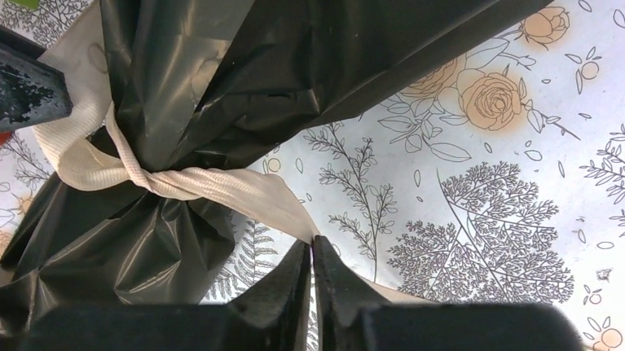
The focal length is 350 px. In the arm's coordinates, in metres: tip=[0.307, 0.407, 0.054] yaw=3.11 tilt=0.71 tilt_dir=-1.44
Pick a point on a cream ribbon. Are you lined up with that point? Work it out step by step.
Cream ribbon: pixel (246, 190)
Spot straight below the gripper: (325, 217)
Gap right in the image ≈ -0.023 m
Gap up in the image ≈ 0.024 m
Image right, in the arm's axes = (cos(yaw), sin(yaw)) = (cos(3.11), sin(3.11)) = (-1.000, 0.032)
Image up, in the arm's axes = (-sin(yaw), cos(yaw)) = (-0.032, -1.000)
Move = gap right × image right + gap up × image up = -0.023 × (-1.000, 0.032) + 0.024 × (-0.032, -1.000) = (0.022, -0.025) m
Goal = tip + move = (0.307, 0.407) + (0.022, -0.025) = (0.329, 0.382) m
Length of the move = √(0.022² + (-0.025)²) = 0.033 m
Lined up (within 0.02 m)? 0.033 ≥ 0.02, so no
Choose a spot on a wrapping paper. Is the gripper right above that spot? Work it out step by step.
Wrapping paper: pixel (474, 190)
Spot straight below the gripper: (325, 217)
Gap right in the image ≈ 0.077 m
Gap up in the image ≈ 0.016 m
Image right, in the arm's axes = (cos(yaw), sin(yaw)) = (cos(3.11), sin(3.11)) = (-1.000, 0.032)
Image up, in the arm's axes = (-sin(yaw), cos(yaw)) = (-0.032, -1.000)
Move = gap right × image right + gap up × image up = 0.077 × (-1.000, 0.032) + 0.016 × (-0.032, -1.000) = (-0.078, -0.014) m
Goal = tip + move = (0.307, 0.407) + (-0.078, -0.014) = (0.229, 0.393) m
Length of the move = √((-0.078)² + (-0.014)²) = 0.079 m
Lined up (within 0.02 m)? 0.079 ≥ 0.02, so no
